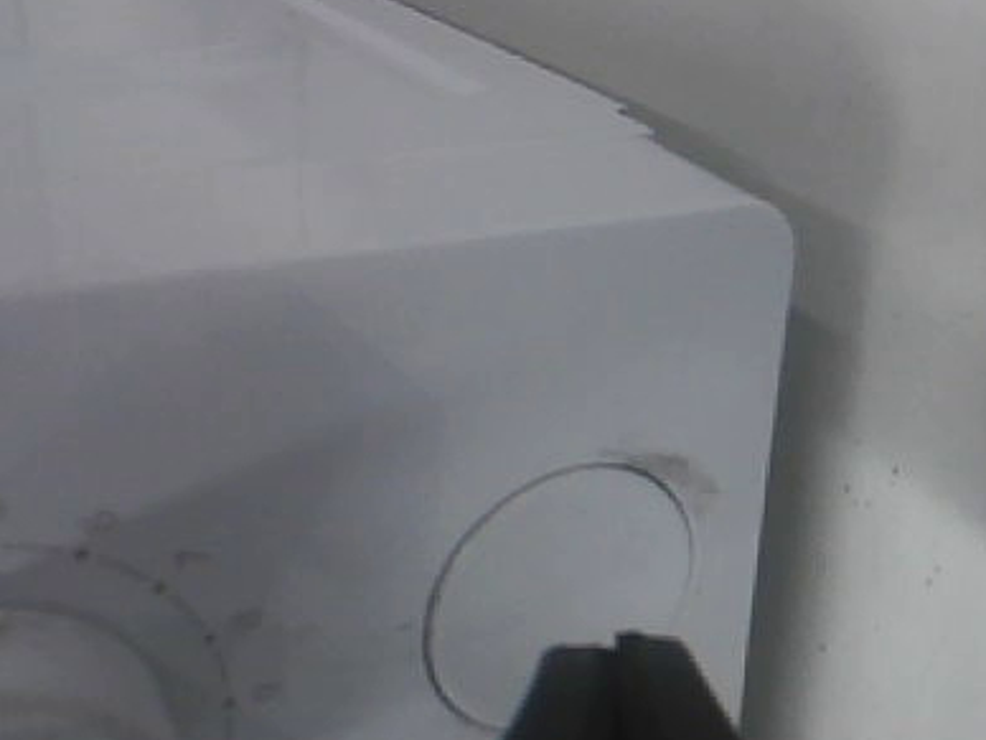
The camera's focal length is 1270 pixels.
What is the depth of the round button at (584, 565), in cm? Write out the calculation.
Actual size ≈ 3.5 cm
Edges: (423, 657), (690, 505)
Apparent size = √((690 − 423)² + (657 − 505)²) = 307 px
Distance from the camera = focal length × actual size ÷ apparent size = 1270 × 3.5 ÷ 307 = 14.5 cm
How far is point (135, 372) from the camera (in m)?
0.112
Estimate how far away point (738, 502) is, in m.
0.152
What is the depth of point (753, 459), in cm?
15.0
